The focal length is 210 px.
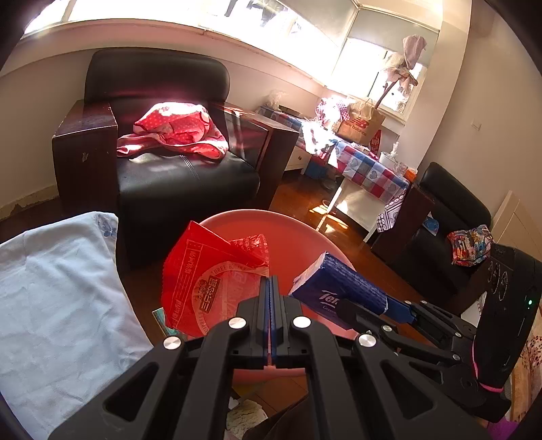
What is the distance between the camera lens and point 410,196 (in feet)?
3.39

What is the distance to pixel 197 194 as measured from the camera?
653 millimetres

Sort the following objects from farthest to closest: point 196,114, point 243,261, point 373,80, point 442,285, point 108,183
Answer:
point 373,80 → point 442,285 → point 196,114 → point 108,183 → point 243,261

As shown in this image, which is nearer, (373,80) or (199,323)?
(199,323)

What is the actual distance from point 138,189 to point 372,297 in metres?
0.61

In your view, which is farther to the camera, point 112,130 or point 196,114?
point 196,114

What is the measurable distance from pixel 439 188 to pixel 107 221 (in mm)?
1929

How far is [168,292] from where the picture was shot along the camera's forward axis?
148 mm

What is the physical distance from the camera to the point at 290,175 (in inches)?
74.49

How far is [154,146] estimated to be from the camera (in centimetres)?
65.6

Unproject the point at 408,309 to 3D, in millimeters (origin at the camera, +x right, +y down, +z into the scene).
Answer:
(122, 70, 144)

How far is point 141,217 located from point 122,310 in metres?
0.47

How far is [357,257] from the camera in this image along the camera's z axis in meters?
1.23

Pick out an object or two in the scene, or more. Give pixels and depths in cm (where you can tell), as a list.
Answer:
- red plastic wrapper [210,281]: 14.2 cm
- pink bucket [305,233]: 30.9 cm
- light blue cloth [57,298]

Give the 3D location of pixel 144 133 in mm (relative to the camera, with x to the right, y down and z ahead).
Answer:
(-468, -364, 623)

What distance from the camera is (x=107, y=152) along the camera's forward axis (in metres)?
0.37

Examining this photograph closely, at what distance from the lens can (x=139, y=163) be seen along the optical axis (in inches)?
22.35

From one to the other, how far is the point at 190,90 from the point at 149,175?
2.025 feet
